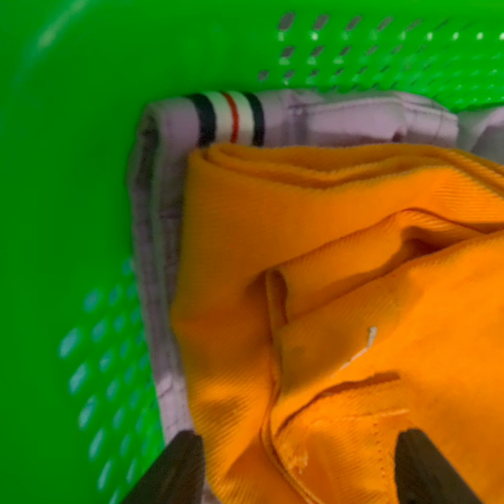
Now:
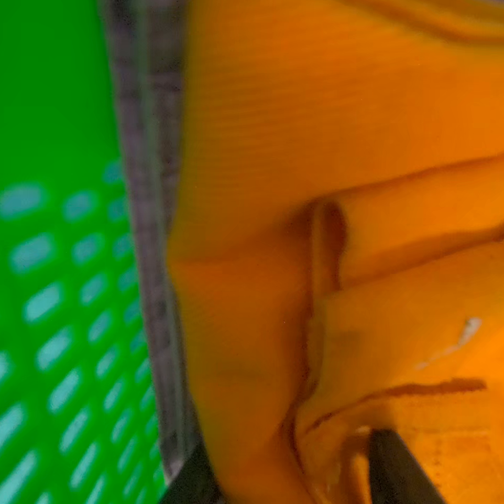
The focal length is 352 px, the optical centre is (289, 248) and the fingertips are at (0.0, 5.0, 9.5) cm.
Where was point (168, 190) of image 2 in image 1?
[168, 276]
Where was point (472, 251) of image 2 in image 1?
[367, 285]
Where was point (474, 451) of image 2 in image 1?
[400, 426]
